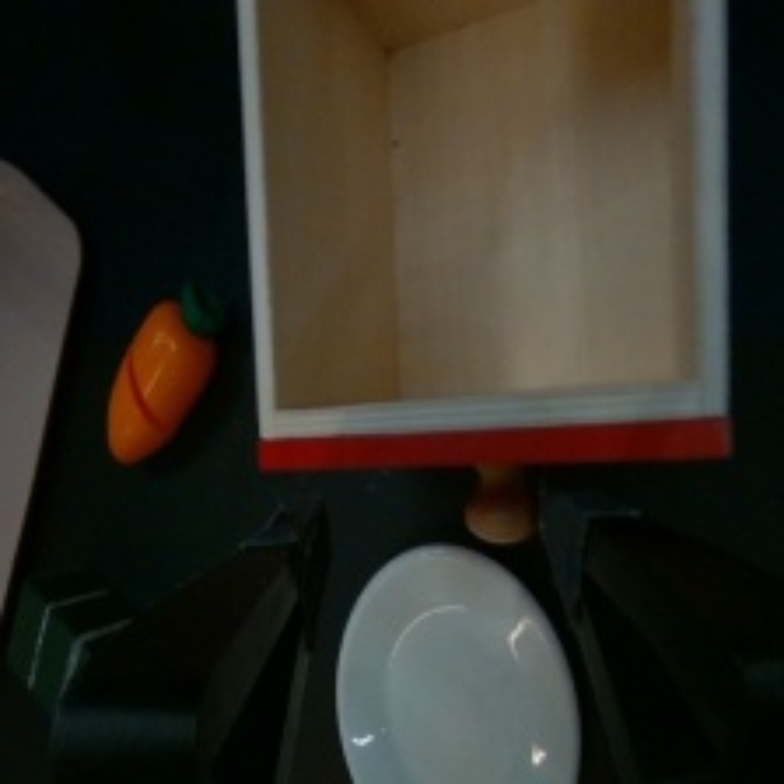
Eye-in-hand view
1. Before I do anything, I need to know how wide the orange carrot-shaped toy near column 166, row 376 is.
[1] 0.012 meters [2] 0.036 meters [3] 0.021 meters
2
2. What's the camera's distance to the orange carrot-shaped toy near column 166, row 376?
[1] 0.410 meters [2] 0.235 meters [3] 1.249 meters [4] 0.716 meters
2
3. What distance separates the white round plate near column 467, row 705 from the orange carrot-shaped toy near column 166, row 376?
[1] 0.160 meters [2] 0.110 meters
1
